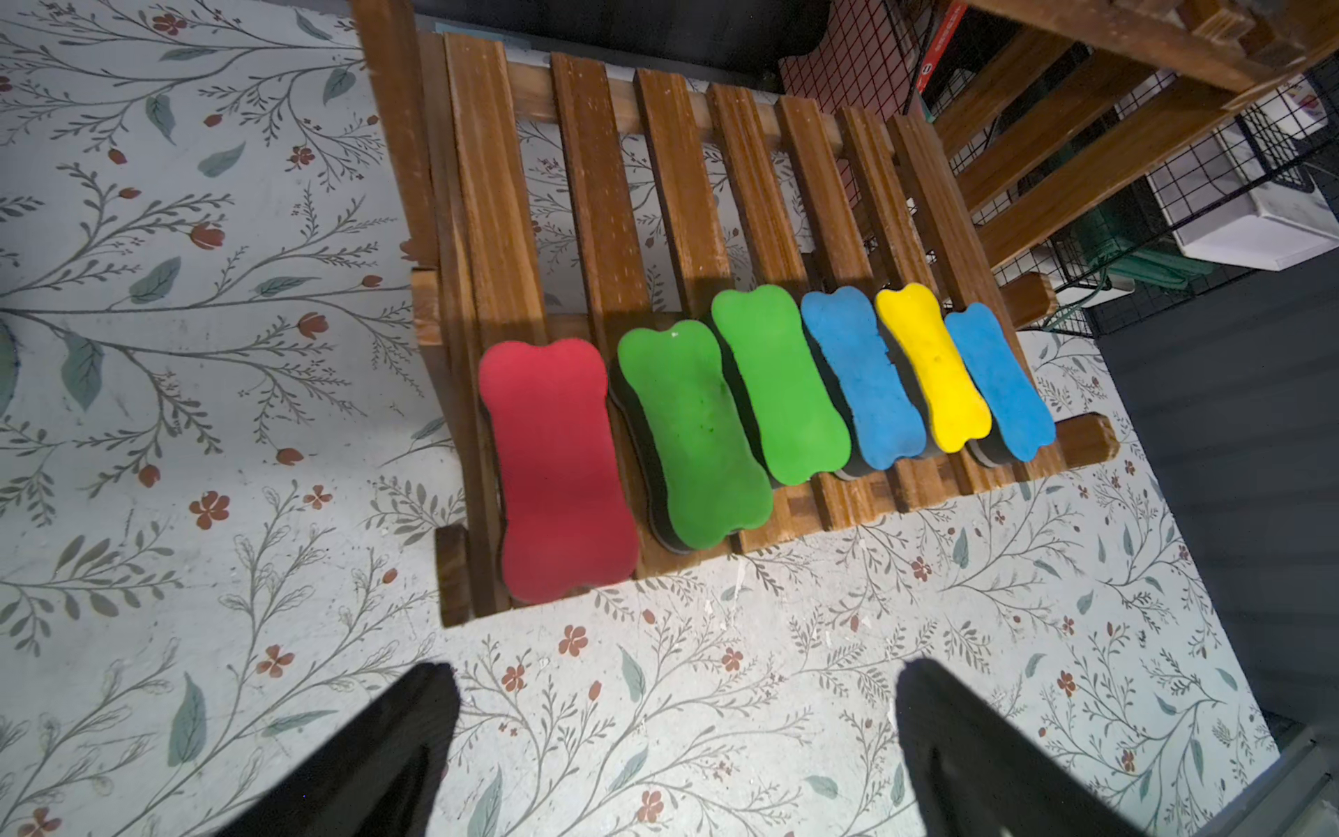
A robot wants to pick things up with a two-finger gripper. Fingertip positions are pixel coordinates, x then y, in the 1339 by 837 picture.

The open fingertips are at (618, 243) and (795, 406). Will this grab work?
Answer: No

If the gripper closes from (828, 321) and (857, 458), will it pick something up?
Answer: No

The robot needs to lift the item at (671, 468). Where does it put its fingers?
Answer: [[752, 280], [822, 507]]

